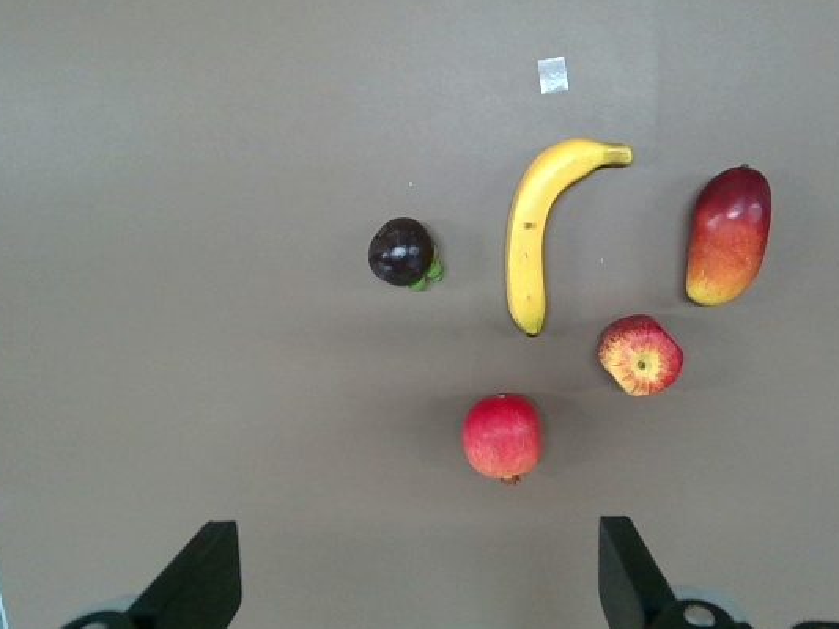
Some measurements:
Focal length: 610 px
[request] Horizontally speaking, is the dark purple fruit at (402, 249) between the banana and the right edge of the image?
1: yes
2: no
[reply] 2
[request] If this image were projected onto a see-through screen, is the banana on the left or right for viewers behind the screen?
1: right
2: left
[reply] 2
